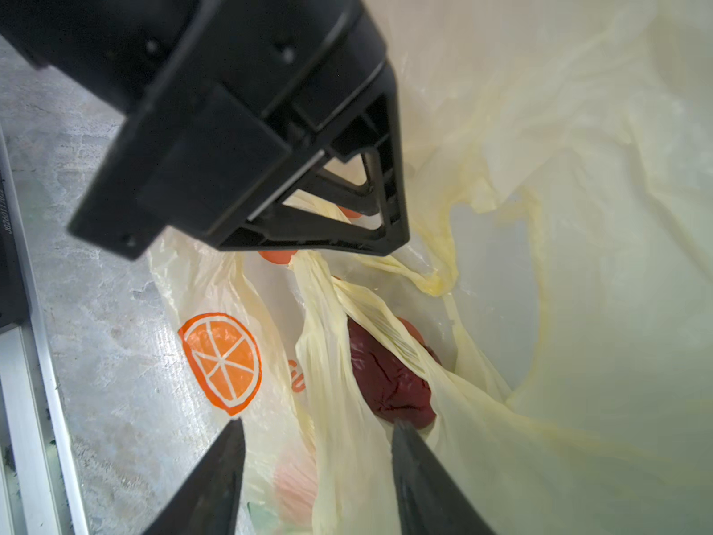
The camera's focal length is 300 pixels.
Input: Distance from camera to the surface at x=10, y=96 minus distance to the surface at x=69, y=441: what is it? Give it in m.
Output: 0.059
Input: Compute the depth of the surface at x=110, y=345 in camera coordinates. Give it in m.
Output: 0.225
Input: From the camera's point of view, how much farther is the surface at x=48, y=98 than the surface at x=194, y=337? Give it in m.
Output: 0.115
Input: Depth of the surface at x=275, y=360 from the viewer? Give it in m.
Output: 0.168
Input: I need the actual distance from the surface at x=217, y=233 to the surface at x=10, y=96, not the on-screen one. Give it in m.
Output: 0.394
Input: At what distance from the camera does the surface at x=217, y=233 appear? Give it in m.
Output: 0.076
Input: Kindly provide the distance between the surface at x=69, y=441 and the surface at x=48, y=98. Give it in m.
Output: 0.304
